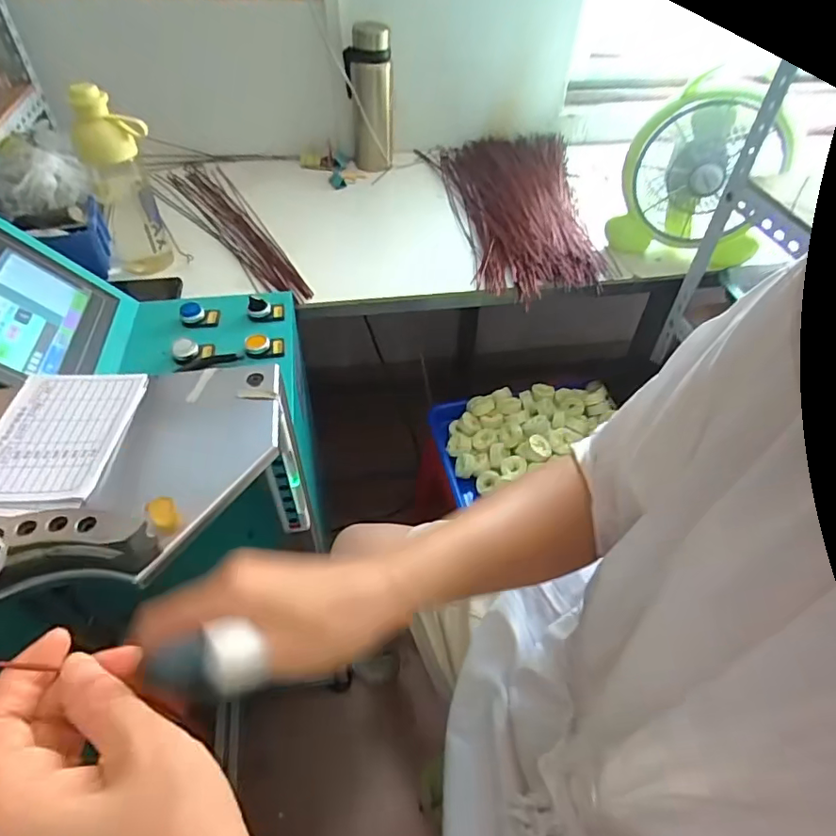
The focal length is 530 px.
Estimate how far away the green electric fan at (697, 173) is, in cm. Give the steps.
Endpoints: (717, 68), (640, 254)
Actual size ≈ 28.6 cm
Size in pixels = √((717 - 640)² + (254 - 68)²) = 201 px
Distance from the camera = focal length · actual size / size in pixels = 530 · 28.6 / 201 = 75.4 cm
